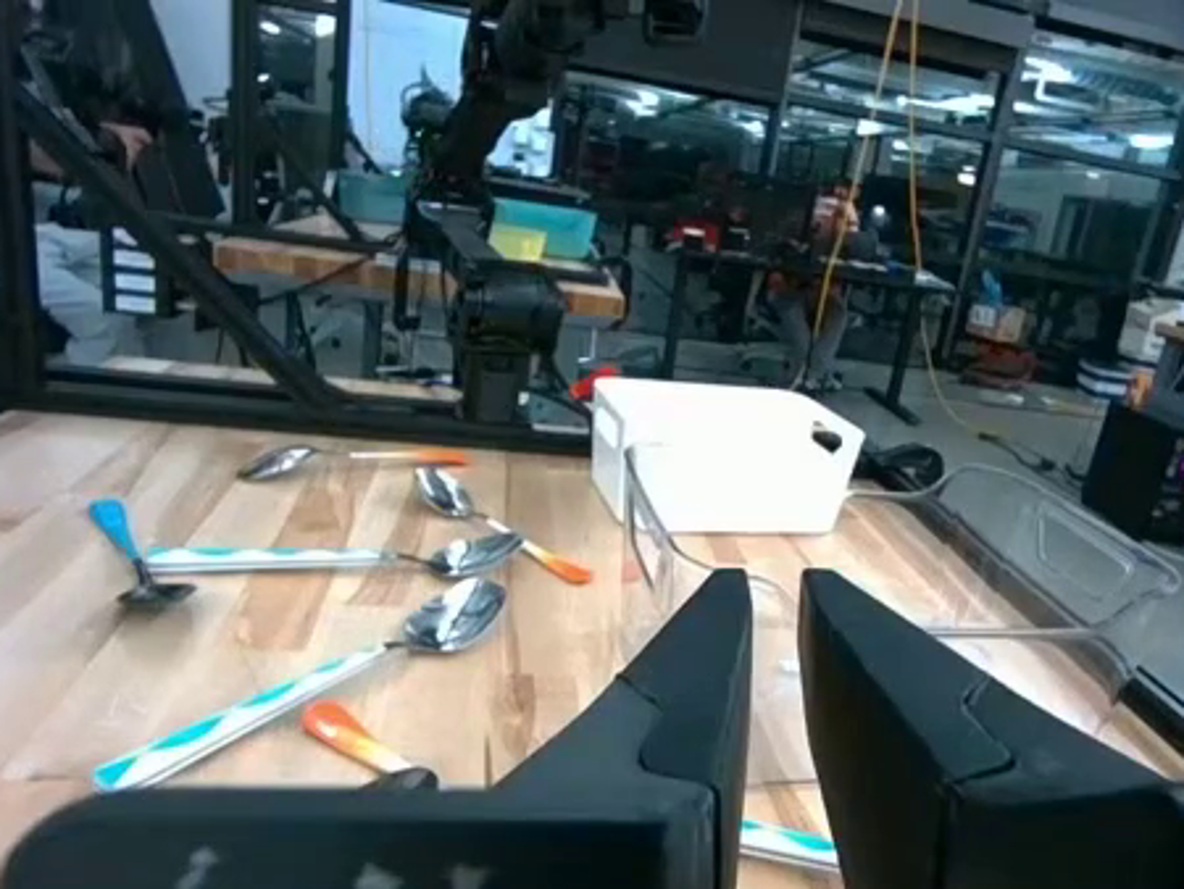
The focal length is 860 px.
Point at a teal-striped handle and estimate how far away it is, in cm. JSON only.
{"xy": [217, 732], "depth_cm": 32.0}
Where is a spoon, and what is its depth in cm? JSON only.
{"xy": [448, 622], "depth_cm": 41.6}
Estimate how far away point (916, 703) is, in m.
0.071
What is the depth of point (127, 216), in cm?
63.4
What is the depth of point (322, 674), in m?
0.363
